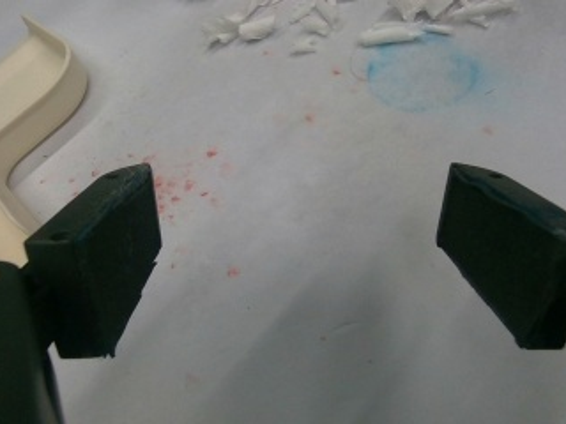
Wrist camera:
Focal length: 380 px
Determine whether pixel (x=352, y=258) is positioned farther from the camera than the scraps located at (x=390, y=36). Nope
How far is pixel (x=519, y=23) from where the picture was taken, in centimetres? 16.7 centimetres
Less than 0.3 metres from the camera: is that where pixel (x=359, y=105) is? Yep
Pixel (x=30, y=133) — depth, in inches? 7.4 inches
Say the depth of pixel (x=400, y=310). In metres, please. 0.119 metres
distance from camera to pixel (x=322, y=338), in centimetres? 12.0 centimetres
